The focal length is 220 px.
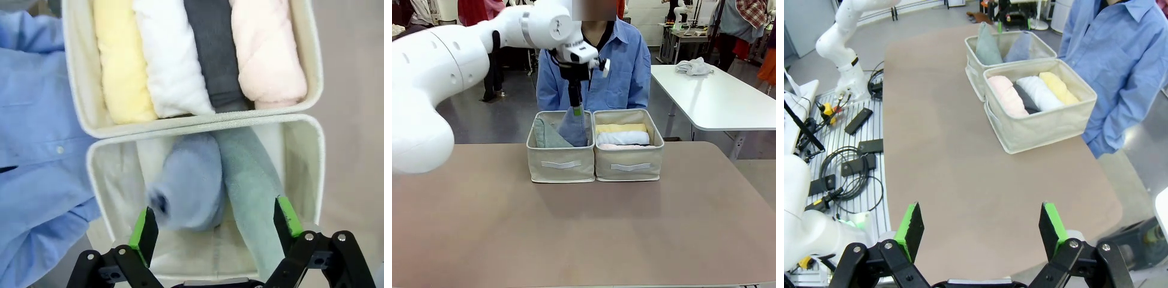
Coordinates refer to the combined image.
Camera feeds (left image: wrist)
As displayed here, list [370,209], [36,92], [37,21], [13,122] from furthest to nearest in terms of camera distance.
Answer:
1. [370,209]
2. [37,21]
3. [36,92]
4. [13,122]

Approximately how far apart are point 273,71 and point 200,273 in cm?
28.9

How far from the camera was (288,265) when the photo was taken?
69 millimetres

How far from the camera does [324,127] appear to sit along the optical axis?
331 mm

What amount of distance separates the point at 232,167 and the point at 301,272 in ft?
0.73

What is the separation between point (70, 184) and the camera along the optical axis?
0.34 metres

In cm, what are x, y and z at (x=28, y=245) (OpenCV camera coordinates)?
(-29.8, 18.1, 28.7)

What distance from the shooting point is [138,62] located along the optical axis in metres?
0.27

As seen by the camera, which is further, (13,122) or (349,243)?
(13,122)

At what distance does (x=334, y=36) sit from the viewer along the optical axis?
286 mm

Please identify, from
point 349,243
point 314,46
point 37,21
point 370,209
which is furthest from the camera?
point 370,209

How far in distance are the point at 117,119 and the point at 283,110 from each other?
21.2 cm

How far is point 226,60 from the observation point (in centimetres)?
25.4

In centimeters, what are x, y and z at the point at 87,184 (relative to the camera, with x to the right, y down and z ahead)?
(-19.9, 7.2, 38.0)

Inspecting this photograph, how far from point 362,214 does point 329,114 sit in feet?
0.82

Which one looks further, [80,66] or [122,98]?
[122,98]

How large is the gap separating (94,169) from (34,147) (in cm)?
10.8

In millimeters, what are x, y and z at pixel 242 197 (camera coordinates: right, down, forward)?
(64, 64, 263)

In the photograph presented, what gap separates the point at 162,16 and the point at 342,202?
45.8 cm

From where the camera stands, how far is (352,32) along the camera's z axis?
276 millimetres

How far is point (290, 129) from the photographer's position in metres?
0.30

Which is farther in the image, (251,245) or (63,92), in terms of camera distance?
(63,92)

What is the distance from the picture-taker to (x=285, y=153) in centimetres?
33.4
